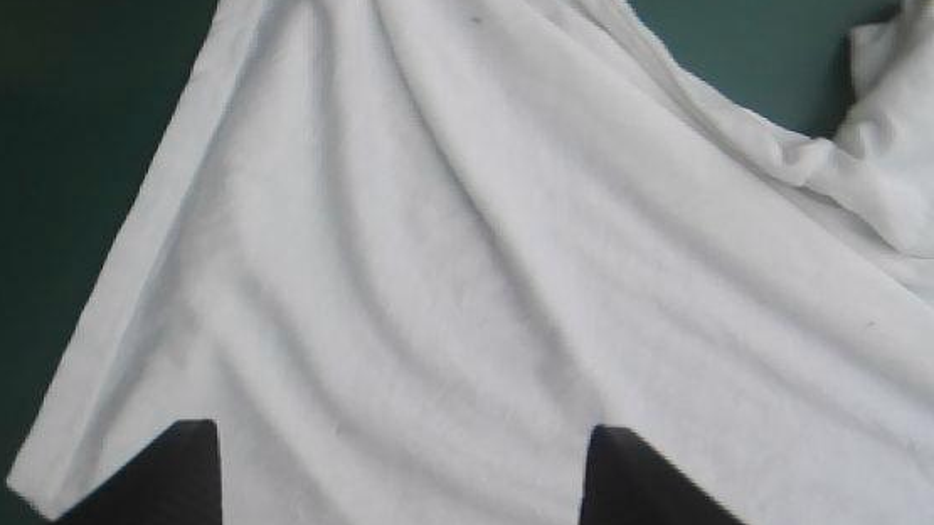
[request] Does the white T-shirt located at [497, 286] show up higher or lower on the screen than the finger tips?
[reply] higher
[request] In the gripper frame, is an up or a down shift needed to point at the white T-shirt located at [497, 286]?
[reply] down
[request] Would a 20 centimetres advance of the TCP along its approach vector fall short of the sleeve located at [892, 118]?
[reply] yes
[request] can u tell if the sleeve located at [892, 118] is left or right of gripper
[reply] right
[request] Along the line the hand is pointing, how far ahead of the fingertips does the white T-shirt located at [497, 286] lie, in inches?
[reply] 9.1
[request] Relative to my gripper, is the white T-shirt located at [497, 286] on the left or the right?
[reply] right
